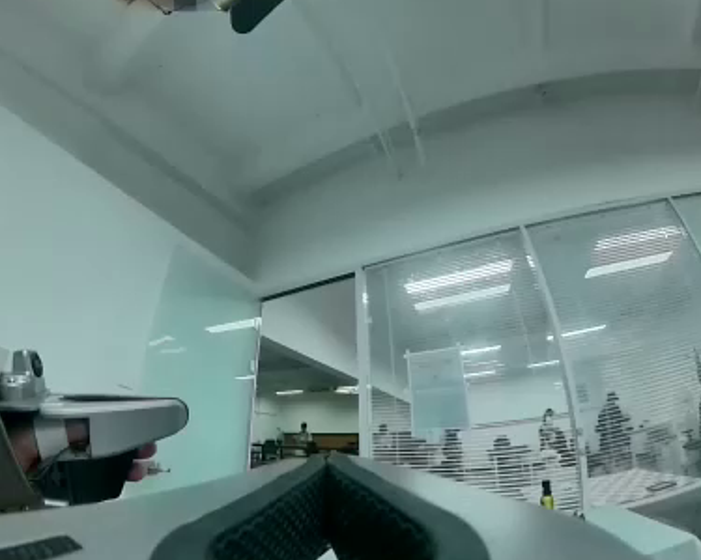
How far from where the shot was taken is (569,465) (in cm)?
98.8

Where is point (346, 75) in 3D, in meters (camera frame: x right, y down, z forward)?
(-0.002, -1.486, 1.854)

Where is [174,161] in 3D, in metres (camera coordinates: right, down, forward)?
(-1.393, -1.002, 1.986)

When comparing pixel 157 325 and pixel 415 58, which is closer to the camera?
pixel 157 325

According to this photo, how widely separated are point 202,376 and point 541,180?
2.628 metres

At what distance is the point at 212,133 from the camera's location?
6.892ft

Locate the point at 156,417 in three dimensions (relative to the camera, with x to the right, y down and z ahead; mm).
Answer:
(-130, 90, 149)

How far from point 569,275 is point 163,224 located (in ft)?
8.177

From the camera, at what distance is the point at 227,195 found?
243.3 centimetres

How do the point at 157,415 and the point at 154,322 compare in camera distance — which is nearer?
the point at 157,415

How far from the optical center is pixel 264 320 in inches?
97.48

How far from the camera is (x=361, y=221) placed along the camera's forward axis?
7.267 ft

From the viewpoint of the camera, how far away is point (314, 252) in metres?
2.247

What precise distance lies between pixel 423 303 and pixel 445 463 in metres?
0.920

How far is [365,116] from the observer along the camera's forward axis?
2096 millimetres

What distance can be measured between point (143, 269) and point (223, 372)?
86.3 centimetres

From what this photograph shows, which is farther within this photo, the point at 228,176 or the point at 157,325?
the point at 228,176

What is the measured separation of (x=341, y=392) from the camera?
11.138 ft

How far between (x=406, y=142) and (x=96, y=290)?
255.6 centimetres

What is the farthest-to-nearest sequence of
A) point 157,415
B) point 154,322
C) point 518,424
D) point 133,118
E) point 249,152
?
point 249,152 → point 133,118 → point 154,322 → point 518,424 → point 157,415

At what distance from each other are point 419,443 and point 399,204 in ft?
5.409

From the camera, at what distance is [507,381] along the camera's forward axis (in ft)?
4.314

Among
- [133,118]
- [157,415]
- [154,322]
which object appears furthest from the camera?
[133,118]
